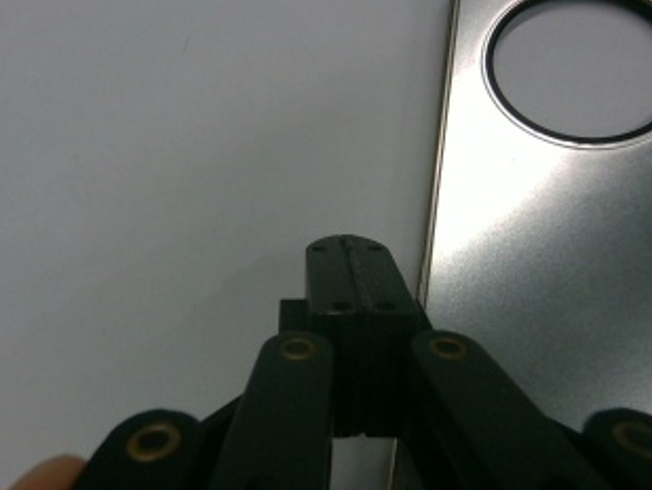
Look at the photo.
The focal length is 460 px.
Seen from the camera, pixel x=212, y=398 lies at a depth of 12cm.
Seen from the camera, pixel x=140, y=210 lies at a depth of 14cm.
Seen from the camera, pixel x=250, y=233 lies at a depth of 13cm.
Seen from the camera, pixel x=404, y=49 lies at a depth of 15cm.
Seen from the camera, pixel x=579, y=246 lies at a depth of 12cm.
Seen from the camera, pixel x=334, y=20 lies at a depth of 16cm.
Pixel x=216, y=351 appears at a camera distance of 12cm.
Between pixel x=216, y=351 and pixel x=140, y=210, the distance is 5cm.
